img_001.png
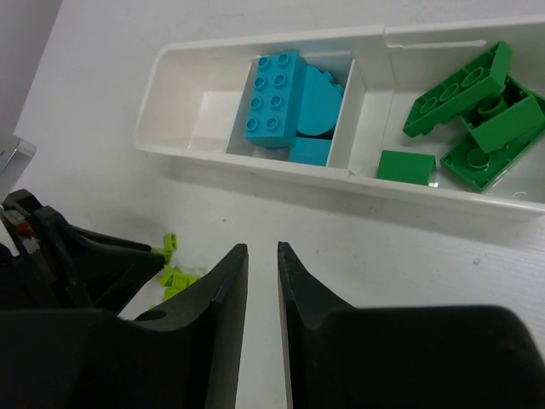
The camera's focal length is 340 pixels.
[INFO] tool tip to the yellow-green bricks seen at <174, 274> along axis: 0.066 meters
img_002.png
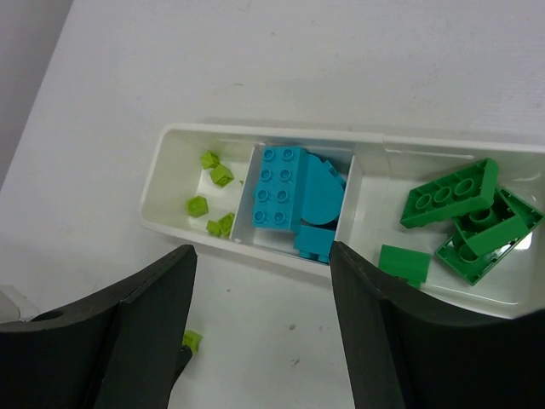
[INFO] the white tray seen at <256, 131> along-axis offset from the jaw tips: 0.132 meters
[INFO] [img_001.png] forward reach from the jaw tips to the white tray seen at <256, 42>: 0.169 meters
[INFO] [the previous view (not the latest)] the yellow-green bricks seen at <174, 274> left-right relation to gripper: left
